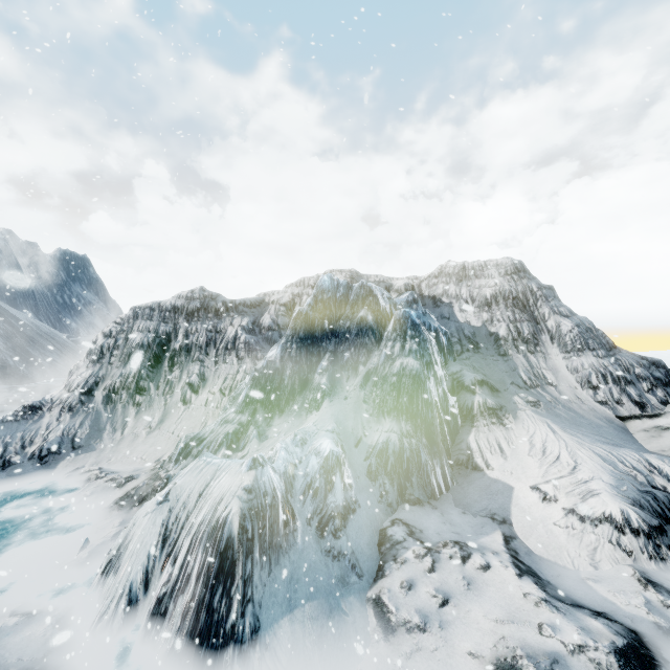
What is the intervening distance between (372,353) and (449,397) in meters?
2.48

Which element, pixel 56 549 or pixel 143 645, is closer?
pixel 143 645

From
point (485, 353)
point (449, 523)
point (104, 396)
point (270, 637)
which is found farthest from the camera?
point (104, 396)

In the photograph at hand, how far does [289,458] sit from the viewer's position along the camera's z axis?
6.29 meters

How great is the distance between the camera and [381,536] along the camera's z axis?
5.31 metres

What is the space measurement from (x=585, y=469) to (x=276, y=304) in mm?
11710

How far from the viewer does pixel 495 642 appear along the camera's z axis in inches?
143

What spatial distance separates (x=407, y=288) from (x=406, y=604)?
11375 millimetres

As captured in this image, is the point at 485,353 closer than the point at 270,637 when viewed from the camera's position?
No

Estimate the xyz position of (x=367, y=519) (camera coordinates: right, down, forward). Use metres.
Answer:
(0.55, 3.08, 5.58)

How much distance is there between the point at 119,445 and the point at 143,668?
7.26m

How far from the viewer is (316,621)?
407 cm

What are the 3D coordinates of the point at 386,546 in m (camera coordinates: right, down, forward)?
(0.79, 3.21, 5.08)

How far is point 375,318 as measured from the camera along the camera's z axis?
10820 millimetres

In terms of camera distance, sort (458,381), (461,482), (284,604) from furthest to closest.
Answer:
(458,381) → (461,482) → (284,604)

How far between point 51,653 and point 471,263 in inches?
562

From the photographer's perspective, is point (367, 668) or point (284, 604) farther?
point (284, 604)

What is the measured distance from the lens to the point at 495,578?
4406 mm

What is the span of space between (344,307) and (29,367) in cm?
2824

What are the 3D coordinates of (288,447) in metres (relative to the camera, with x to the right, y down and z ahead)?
(-0.92, 2.22, 6.61)

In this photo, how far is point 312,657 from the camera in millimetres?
3773

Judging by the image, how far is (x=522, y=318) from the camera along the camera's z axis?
10.9m

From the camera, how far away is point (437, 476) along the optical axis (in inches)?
269
